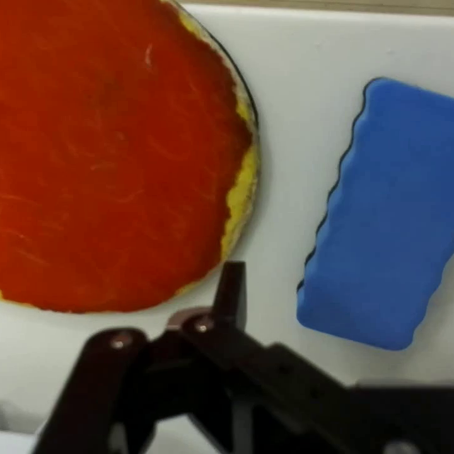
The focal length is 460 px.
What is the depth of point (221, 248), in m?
0.201
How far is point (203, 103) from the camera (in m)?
0.174
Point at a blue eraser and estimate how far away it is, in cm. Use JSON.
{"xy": [418, 161], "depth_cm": 17.6}
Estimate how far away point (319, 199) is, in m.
0.199
